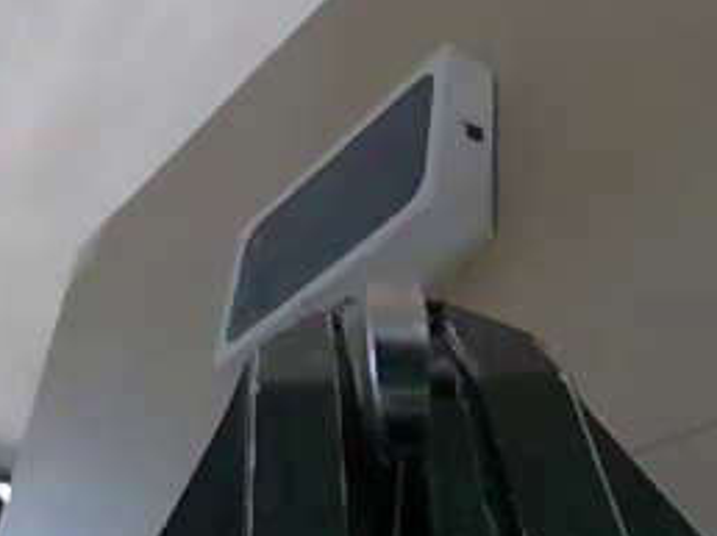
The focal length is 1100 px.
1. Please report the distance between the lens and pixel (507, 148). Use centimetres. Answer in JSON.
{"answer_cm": 45.9}
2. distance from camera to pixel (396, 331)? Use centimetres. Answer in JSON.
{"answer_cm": 7.9}
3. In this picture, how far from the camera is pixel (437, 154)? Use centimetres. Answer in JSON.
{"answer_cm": 43.8}
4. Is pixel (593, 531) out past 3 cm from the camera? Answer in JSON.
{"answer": true}
